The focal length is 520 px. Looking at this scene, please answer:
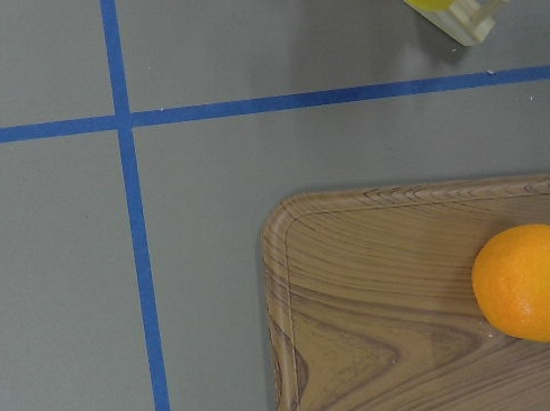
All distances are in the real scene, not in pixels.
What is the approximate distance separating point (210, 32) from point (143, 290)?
18.7 cm

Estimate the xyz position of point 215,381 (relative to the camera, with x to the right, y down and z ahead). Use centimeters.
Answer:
(-4.1, 12.3, 35.8)

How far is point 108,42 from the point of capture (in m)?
0.362

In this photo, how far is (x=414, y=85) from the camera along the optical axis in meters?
0.386

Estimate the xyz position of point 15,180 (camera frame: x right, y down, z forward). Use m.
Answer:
(-0.177, -0.017, 0.351)

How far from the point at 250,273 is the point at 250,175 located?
69mm

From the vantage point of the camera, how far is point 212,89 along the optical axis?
36.9 centimetres

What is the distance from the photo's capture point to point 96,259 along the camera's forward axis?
35.5 centimetres

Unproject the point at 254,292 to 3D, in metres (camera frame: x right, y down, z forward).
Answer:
(-0.014, 0.061, 0.364)

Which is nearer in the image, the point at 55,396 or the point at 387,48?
the point at 55,396

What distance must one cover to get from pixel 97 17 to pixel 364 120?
7.91 inches

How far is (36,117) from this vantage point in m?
0.354

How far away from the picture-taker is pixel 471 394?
1.204 feet

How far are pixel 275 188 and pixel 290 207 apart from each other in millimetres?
21

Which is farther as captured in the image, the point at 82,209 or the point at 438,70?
the point at 438,70

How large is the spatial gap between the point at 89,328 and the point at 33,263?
0.193 ft

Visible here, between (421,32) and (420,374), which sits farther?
(421,32)

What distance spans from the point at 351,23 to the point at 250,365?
0.835 ft

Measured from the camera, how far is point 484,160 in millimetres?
390

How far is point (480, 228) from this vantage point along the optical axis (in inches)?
14.66

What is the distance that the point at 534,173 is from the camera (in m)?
0.394
